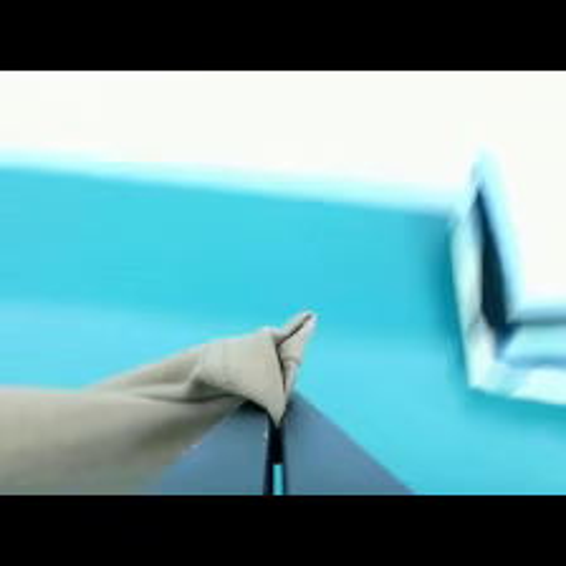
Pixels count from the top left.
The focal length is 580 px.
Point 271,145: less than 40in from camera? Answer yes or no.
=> yes
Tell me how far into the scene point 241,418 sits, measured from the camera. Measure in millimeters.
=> approximately 142mm
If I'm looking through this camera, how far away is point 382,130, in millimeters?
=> approximately 583mm
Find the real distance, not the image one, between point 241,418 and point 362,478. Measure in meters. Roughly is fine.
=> approximately 0.04m
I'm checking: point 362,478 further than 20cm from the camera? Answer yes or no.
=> no
